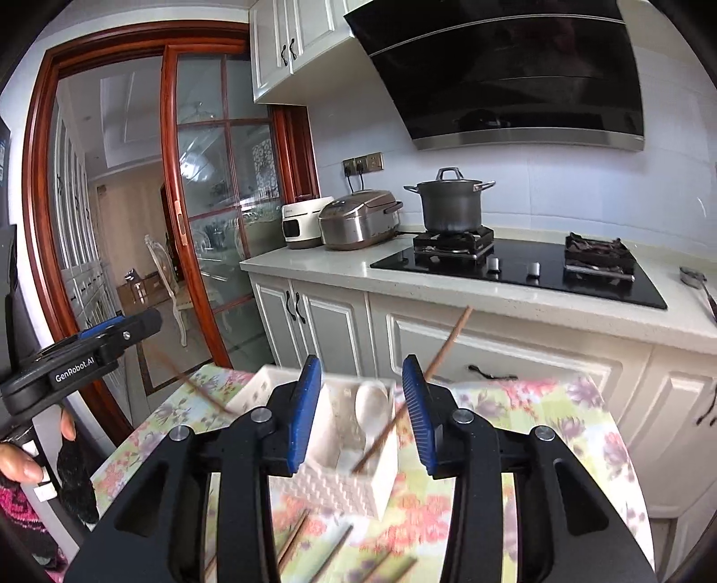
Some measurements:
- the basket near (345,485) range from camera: 20 cm
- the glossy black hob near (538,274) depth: 52 cm
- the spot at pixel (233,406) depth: 23 cm
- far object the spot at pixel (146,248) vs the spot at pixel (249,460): The spot at pixel (146,248)
